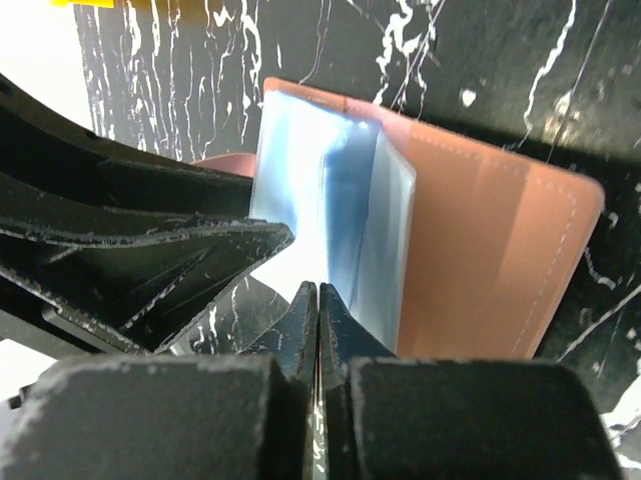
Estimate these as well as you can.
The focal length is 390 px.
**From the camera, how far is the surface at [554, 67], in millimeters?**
98 mm.

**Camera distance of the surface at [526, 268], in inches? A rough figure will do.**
4 in.

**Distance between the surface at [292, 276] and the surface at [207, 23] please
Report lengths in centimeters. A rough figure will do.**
16 cm.

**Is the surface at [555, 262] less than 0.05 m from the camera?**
No.

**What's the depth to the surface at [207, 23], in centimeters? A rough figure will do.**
23 cm.

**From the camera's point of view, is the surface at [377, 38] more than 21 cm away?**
No.

